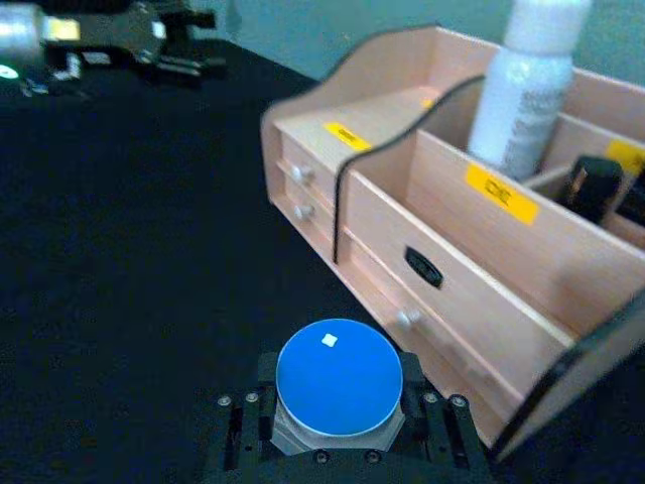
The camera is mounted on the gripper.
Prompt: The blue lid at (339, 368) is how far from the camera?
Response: 14.9 cm.

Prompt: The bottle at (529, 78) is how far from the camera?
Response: 20.8 cm.

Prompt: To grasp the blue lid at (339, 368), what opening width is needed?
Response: 4.6 cm.

